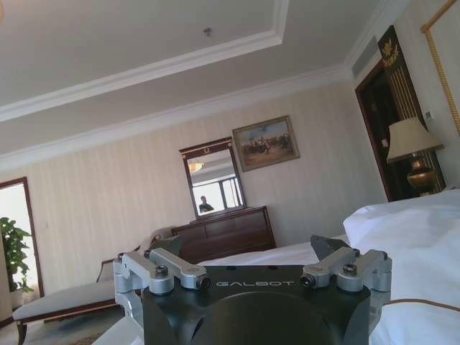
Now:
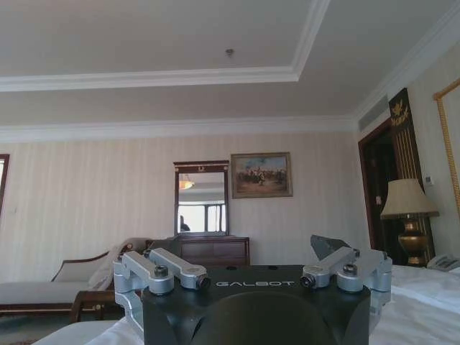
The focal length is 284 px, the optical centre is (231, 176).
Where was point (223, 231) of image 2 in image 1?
[241, 203]
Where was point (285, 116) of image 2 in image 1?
[277, 79]
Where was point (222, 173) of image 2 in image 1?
[227, 150]
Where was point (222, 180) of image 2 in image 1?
[229, 156]
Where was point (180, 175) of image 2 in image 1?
[188, 160]
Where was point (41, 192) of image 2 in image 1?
[65, 205]
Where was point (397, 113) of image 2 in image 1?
[388, 53]
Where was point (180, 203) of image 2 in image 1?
[195, 185]
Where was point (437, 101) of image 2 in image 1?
[425, 33]
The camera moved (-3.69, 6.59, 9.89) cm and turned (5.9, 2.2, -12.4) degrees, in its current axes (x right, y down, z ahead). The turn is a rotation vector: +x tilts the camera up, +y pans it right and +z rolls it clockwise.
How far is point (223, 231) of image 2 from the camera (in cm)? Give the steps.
Match in image 1: (241, 203)
Lens distortion: small
With the camera's turn undone = (241, 203) rotated by (-5.9, -2.2, 12.4) degrees = (221, 233)
Disparity in x = 221 − 223 = -2 px, too small to triangulate
Depth by eye ≈ 367.2 cm
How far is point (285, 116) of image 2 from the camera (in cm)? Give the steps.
Match in image 1: (277, 79)
Lens distortion: small
With the camera's turn undone = (277, 79) rotated by (-5.9, -2.2, 12.4) degrees = (281, 121)
Disparity in y = 121 − 116 = 5 px, too small to triangulate
Depth by eye ≈ 395.8 cm
